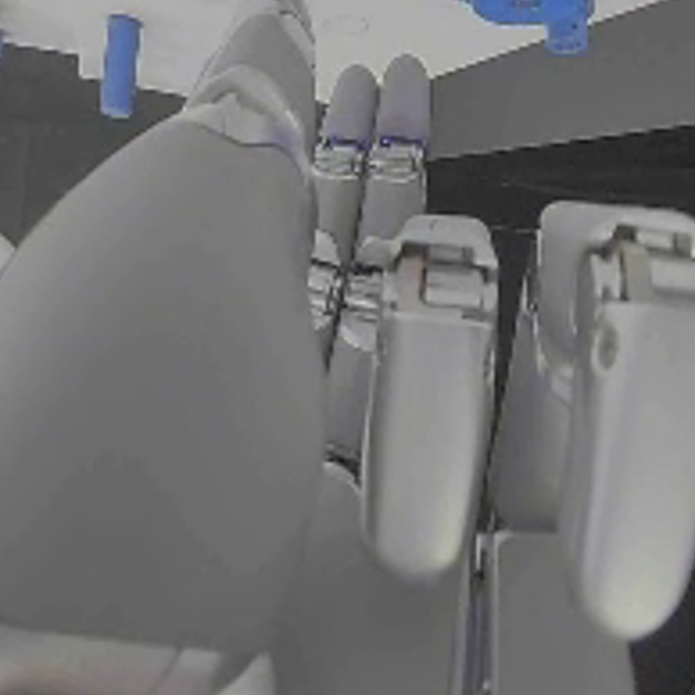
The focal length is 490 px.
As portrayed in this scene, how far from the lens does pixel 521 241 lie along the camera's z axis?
40.45 inches

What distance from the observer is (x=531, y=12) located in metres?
0.145

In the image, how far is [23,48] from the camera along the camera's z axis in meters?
0.275

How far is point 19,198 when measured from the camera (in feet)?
3.203

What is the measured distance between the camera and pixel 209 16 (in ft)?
0.595

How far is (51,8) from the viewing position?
197 millimetres

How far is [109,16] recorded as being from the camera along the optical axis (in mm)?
171

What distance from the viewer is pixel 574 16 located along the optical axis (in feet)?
0.485

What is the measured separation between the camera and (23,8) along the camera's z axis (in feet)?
0.636
